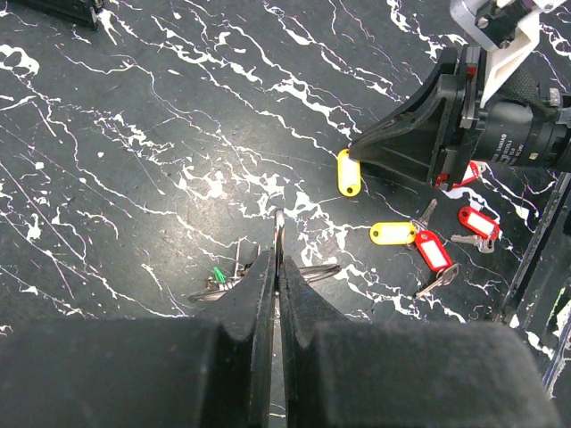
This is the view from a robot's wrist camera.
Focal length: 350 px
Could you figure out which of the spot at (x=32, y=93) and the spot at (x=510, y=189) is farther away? Farther: the spot at (x=510, y=189)
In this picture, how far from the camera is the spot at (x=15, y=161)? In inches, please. Around 11.3 inches.
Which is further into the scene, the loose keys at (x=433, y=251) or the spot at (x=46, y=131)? The loose keys at (x=433, y=251), it's more distant.
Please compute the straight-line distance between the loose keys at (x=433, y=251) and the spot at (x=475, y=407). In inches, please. About 13.5 inches apart.
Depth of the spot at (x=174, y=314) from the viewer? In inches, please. It's about 11.7 inches away.
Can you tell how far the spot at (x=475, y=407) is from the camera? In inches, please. Around 1.1 inches.
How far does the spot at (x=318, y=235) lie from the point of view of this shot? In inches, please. It's about 13.1 inches away.
